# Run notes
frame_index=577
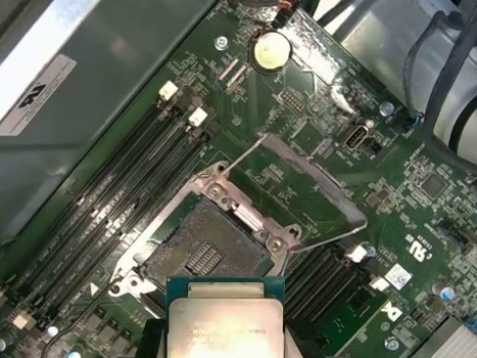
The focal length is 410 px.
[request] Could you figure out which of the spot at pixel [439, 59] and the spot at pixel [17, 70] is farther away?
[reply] In this photo, of the spot at pixel [439, 59] and the spot at pixel [17, 70], the more distant one is the spot at pixel [439, 59].
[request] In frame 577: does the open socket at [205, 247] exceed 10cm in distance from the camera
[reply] yes
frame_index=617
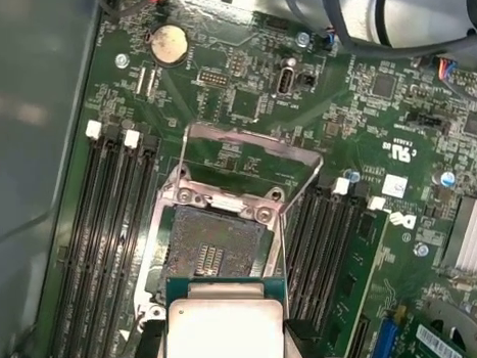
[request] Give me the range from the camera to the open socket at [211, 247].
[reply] The open socket at [211, 247] is at a depth of 23.3cm.
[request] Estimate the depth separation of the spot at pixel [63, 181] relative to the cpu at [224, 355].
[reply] Relative to the camera, the spot at pixel [63, 181] is deeper than the cpu at [224, 355] by 7.4cm.
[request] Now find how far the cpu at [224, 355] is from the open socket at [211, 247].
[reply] Going straight from the open socket at [211, 247] to the cpu at [224, 355] covers 8.9cm.
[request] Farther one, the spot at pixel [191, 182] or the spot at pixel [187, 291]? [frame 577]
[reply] Ranking the spot at pixel [191, 182] and the spot at pixel [187, 291] by depth, the farther comes out as the spot at pixel [191, 182].
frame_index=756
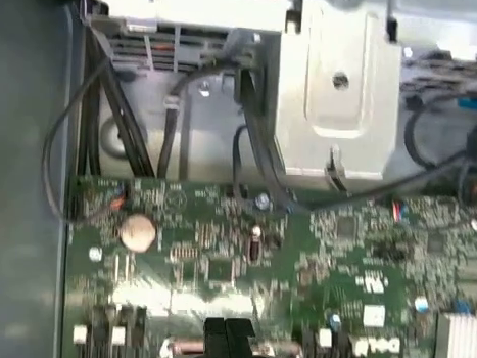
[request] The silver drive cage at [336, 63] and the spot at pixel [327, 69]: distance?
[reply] The distance from the silver drive cage at [336, 63] to the spot at pixel [327, 69] is 0.4cm.
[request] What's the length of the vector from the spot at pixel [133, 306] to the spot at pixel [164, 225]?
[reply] From the spot at pixel [133, 306] to the spot at pixel [164, 225] it is 5.0cm.
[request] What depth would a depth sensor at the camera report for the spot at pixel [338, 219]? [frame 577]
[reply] From the lens, the spot at pixel [338, 219] is about 24.4cm away.
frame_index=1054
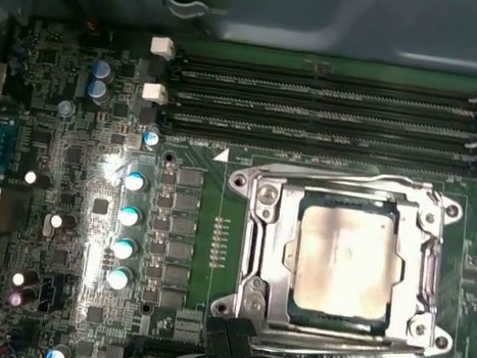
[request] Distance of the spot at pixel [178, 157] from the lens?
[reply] The depth of the spot at pixel [178, 157] is 18.1cm.
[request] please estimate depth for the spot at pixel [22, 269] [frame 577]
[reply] The distance between the camera and the spot at pixel [22, 269] comes out to 22.5cm.
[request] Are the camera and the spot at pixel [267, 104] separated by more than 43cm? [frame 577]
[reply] no
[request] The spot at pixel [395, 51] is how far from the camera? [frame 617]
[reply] Looking through the camera, the spot at pixel [395, 51] is about 22.8cm away.
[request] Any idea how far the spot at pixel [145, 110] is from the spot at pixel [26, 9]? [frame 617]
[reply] The distance from the spot at pixel [145, 110] to the spot at pixel [26, 9] is 9.7cm.
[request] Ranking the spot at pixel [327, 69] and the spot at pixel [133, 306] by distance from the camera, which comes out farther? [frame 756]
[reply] Between the spot at pixel [133, 306] and the spot at pixel [327, 69], the one that lies farther from the camera is the spot at pixel [133, 306].
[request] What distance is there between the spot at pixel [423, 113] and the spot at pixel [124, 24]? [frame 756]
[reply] The distance of the spot at pixel [423, 113] from the spot at pixel [124, 24] is about 20.3cm.
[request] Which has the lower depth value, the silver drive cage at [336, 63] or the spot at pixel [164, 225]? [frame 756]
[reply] When the silver drive cage at [336, 63] and the spot at pixel [164, 225] are compared by distance to the camera, the closer is the silver drive cage at [336, 63].
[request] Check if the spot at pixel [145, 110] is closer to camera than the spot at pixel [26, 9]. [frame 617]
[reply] no
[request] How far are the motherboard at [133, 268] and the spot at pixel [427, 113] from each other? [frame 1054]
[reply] Measured in 3D, the distance from the motherboard at [133, 268] to the spot at pixel [427, 113] is 14.8cm.
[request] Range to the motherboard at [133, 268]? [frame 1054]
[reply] Measured from the camera, the motherboard at [133, 268] is 17.3cm away.
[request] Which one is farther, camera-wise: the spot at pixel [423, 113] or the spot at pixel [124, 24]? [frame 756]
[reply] Between the spot at pixel [423, 113] and the spot at pixel [124, 24], the more distant from the lens is the spot at pixel [423, 113].
